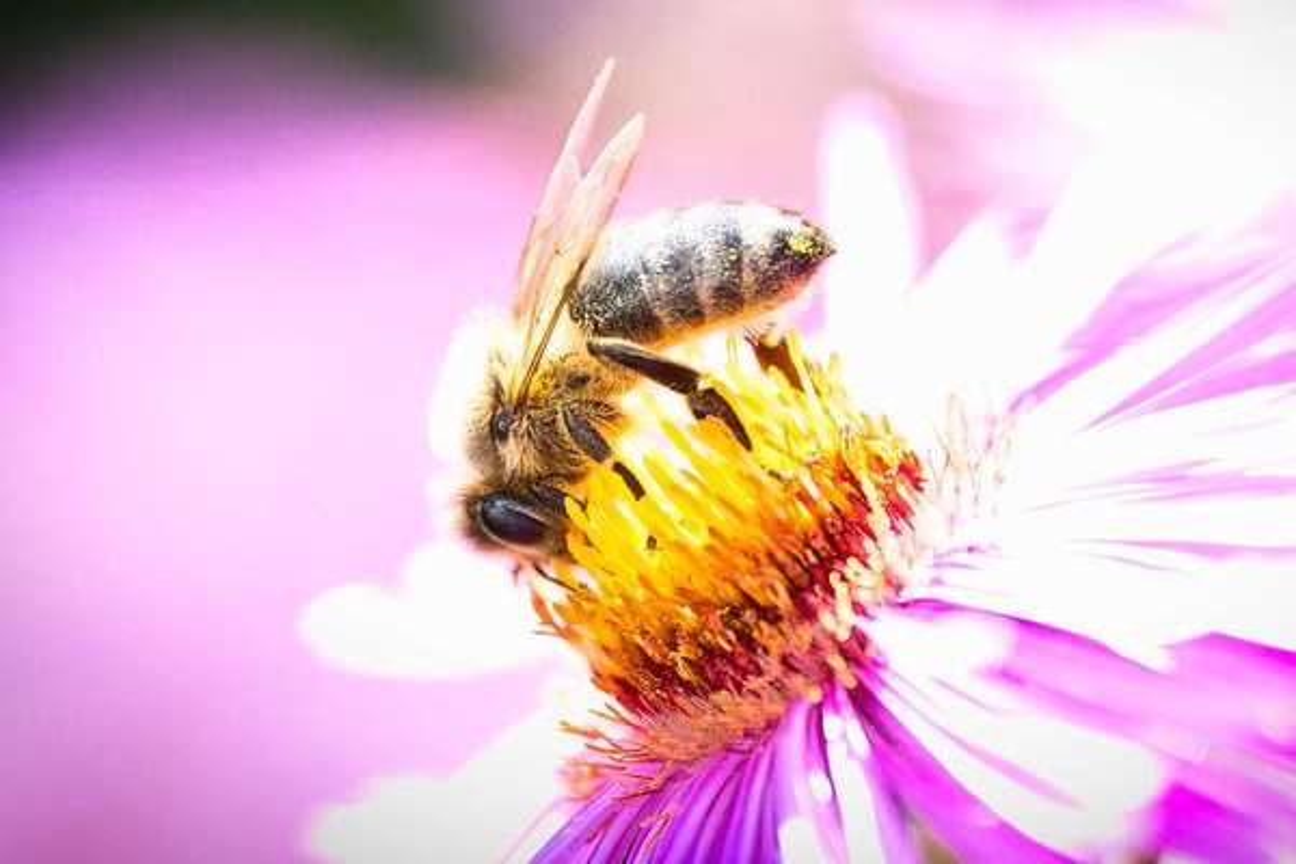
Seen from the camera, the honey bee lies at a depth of seven centimetres.
